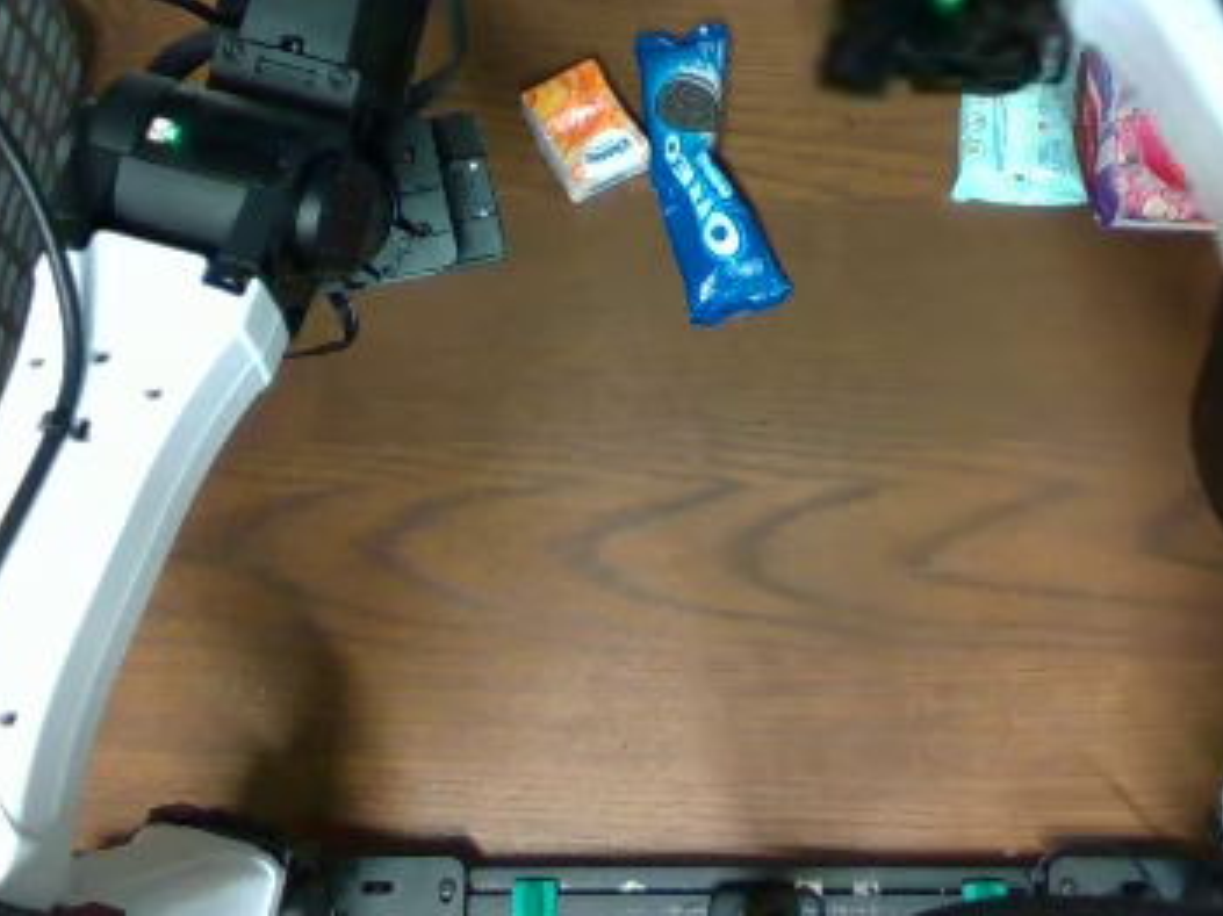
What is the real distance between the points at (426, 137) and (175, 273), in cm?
21.4
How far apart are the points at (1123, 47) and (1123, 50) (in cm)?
0.2
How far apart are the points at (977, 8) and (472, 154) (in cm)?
26.2
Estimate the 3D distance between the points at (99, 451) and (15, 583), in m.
0.040
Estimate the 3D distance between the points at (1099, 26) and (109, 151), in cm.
38.7
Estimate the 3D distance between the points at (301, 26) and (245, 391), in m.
0.128
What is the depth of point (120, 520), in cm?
43.1
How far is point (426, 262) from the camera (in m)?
0.658
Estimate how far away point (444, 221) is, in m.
0.659
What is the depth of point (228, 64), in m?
0.533
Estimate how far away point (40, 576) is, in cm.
41.8
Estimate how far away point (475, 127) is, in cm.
68.6
